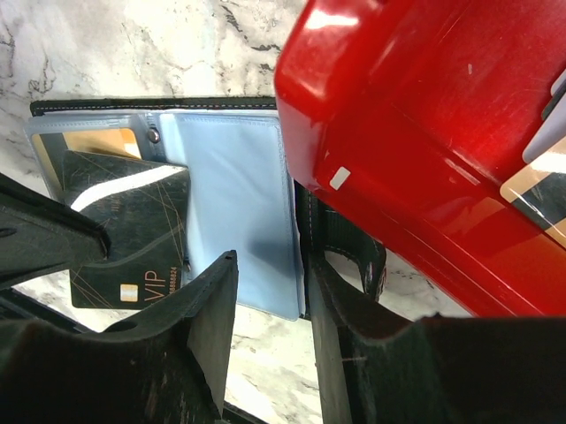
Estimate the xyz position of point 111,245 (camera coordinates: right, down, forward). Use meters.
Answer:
(-0.086, 0.015, 0.170)

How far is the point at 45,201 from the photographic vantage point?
0.511 feet

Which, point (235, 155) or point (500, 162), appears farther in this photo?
point (235, 155)

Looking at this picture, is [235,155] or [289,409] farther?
[289,409]

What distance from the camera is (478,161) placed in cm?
10.5

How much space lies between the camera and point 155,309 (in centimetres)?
8.7

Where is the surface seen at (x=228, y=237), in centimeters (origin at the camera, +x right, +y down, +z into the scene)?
(-2.6, 1.0, 15.8)

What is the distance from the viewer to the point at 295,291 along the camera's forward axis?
0.155 meters

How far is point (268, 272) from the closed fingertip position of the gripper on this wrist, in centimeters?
1.1

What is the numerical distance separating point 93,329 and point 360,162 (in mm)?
299

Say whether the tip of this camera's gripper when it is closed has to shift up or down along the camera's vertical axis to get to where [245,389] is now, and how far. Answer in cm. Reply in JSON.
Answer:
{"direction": "down", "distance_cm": 9.8}

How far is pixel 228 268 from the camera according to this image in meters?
0.125

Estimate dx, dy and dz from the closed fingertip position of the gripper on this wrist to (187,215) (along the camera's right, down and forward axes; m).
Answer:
(-0.041, -0.019, 0.015)

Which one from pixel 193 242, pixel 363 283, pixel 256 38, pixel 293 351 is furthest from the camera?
pixel 293 351

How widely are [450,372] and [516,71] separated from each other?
94mm

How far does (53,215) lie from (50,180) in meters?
0.026

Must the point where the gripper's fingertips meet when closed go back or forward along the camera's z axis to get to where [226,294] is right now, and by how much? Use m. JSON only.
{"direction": "back", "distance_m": 0.030}

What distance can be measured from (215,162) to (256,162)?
0.020 meters

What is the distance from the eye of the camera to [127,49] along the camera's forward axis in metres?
0.146

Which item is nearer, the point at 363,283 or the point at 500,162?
the point at 500,162

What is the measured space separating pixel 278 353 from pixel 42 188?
18.4cm

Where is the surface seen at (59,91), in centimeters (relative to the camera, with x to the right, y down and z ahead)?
(-11.6, -6.3, 17.6)

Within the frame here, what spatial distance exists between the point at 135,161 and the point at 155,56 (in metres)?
0.044

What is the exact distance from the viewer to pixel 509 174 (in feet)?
0.338

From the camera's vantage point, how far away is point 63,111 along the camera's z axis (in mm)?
172

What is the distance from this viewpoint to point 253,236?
151mm

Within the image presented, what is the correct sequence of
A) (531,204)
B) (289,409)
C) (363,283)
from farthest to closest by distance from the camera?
(289,409) > (363,283) > (531,204)
